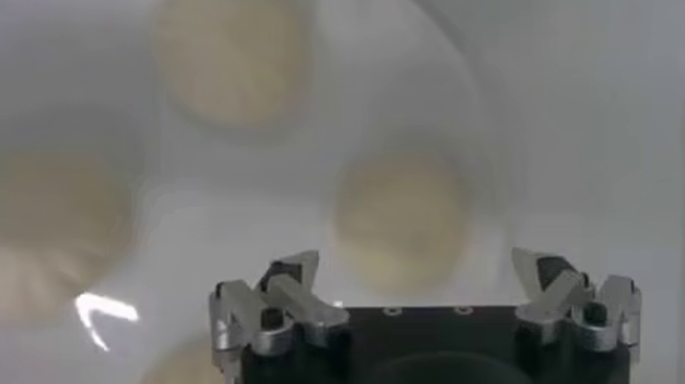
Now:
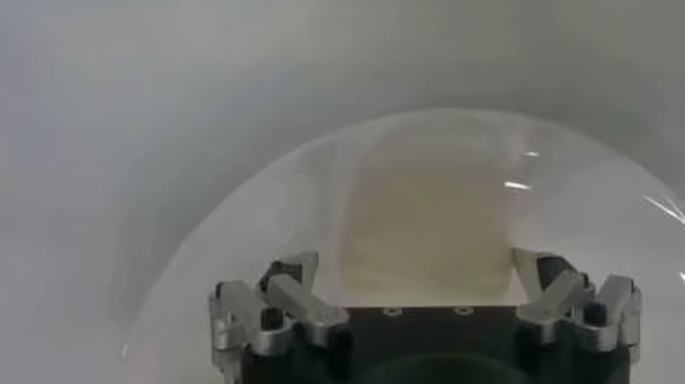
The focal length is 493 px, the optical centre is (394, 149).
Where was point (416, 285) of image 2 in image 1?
[222, 75]
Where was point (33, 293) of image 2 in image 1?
out of view
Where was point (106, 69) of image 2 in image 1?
out of view
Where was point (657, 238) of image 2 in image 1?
[430, 70]
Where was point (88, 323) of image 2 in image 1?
out of view
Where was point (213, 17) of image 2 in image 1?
out of view
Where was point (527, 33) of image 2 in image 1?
out of view
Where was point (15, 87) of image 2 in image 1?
out of view
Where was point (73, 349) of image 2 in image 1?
out of view
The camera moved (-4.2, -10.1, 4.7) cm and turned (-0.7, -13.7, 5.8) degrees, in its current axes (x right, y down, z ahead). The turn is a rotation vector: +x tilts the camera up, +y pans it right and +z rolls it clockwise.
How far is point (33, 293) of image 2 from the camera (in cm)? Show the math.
In image 1: out of view, so can't triangulate
Depth: about 23.5 cm
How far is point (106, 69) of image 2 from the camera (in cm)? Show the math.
In image 1: out of view, so can't triangulate
Depth: about 23.9 cm
